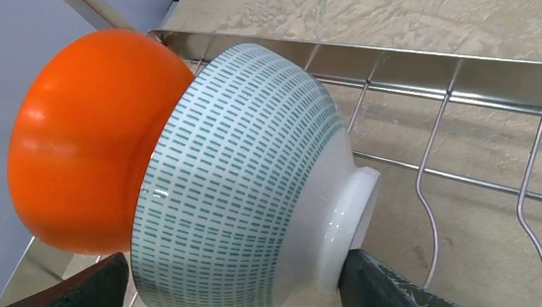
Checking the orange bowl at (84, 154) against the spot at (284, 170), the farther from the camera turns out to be the orange bowl at (84, 154).
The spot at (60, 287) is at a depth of 0.101m.
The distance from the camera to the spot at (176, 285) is 0.127m.
